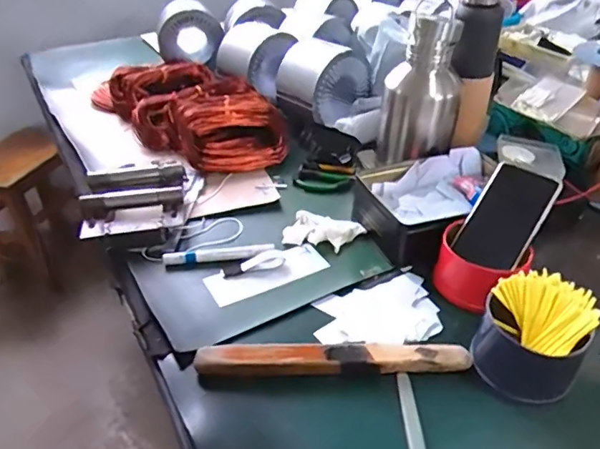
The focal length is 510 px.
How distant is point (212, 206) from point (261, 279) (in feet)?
0.626

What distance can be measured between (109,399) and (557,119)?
1340 millimetres

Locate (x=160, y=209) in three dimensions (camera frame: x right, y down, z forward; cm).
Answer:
(-19.9, -2.1, 72.3)

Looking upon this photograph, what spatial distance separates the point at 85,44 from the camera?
1.421 meters

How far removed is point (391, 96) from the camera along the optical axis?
798mm

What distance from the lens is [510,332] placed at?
20.35 inches

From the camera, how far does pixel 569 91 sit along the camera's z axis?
0.860 meters

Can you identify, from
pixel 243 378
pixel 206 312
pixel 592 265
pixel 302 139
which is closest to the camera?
pixel 243 378

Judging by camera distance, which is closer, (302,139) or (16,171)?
(302,139)

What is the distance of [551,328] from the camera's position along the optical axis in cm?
50.1

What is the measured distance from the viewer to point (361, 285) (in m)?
0.630

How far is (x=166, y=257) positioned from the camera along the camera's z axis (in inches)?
26.33

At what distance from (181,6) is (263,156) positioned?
562 millimetres

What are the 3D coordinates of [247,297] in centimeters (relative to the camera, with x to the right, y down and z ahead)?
(-6.4, 8.9, 61.6)

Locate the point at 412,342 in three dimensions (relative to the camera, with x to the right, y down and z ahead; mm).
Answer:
(123, 129, 556)

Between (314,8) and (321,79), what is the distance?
449 mm

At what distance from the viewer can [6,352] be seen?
1.611 metres

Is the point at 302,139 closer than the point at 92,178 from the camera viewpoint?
No

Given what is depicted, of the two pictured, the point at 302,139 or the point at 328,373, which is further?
the point at 302,139

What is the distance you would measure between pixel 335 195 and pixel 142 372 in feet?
3.483

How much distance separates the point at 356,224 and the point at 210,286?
225 mm

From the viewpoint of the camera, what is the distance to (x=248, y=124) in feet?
2.990

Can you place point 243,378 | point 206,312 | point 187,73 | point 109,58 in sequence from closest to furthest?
point 243,378 < point 206,312 < point 187,73 < point 109,58
